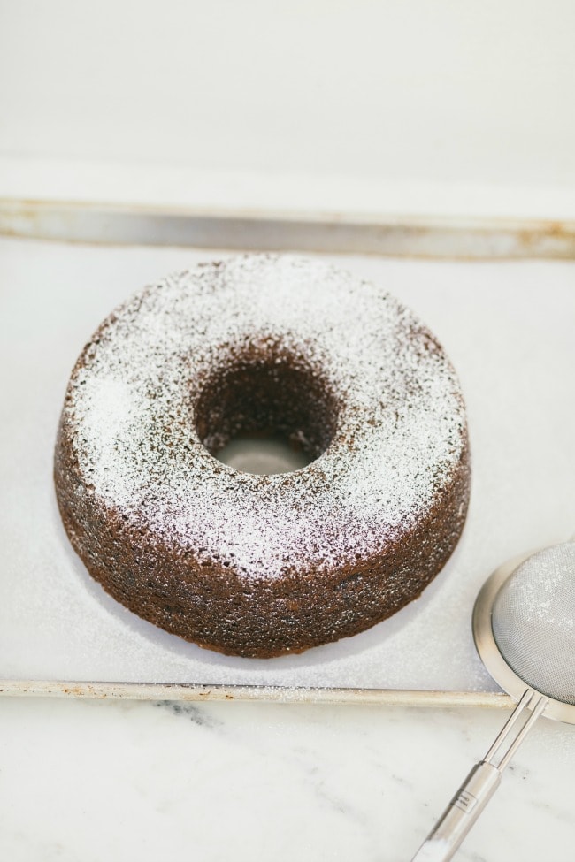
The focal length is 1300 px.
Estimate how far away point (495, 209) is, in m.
0.968
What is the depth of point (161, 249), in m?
0.943
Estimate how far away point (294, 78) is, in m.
0.944
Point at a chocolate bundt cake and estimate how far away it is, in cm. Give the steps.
Position in the image: (246, 520)
Edge pixels: (58, 449), (465, 460)
Size in pixels = √((465 − 58)² + (460 − 449)²) = 407 px
Physical size ≈ 23.5 cm
Distance = focal length × physical size / size in pixels = 1300 × 23.5 / 407 = 75.1 cm
